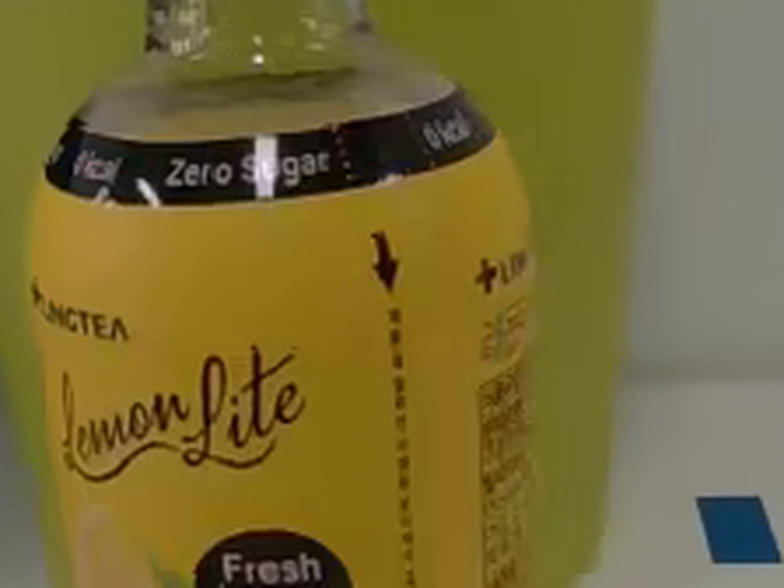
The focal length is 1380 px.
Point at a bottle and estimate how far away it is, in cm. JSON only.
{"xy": [281, 323], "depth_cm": 14.4}
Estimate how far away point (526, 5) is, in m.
0.27
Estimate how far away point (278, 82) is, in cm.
14.9
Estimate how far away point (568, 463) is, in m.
0.34
